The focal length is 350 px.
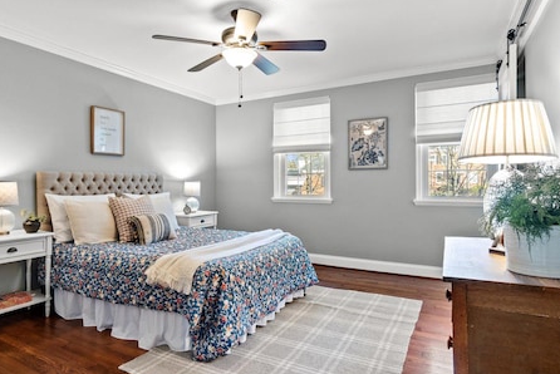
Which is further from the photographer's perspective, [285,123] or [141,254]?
[285,123]

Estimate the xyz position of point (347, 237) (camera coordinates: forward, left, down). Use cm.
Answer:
(501, -92, 72)

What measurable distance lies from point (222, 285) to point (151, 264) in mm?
634

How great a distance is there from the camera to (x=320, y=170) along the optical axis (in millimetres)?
5282

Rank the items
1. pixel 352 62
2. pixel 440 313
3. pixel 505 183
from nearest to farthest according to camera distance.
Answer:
pixel 505 183 → pixel 440 313 → pixel 352 62

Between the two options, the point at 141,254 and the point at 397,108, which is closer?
the point at 141,254

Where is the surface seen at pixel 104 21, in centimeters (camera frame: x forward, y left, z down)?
(311, 159, -149)

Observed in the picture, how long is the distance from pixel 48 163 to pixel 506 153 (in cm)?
391

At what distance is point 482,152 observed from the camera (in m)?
1.52

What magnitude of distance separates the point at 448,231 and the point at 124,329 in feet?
12.2

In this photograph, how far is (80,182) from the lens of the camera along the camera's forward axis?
3.78 metres

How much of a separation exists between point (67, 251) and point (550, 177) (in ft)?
11.3

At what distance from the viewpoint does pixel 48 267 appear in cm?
306

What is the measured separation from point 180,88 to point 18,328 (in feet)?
11.9

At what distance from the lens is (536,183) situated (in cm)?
126

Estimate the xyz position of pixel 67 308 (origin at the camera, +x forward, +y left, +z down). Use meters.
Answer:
(3.07, 1.94, 1.10)

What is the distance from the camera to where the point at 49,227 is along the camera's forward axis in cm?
341

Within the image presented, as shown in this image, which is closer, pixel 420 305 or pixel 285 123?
pixel 420 305

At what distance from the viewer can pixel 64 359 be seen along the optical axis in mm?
2320

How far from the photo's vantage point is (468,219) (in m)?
4.31

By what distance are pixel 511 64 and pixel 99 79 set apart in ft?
13.6

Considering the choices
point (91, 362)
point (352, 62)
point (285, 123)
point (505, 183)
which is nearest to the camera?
point (505, 183)

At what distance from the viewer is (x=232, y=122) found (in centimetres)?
590
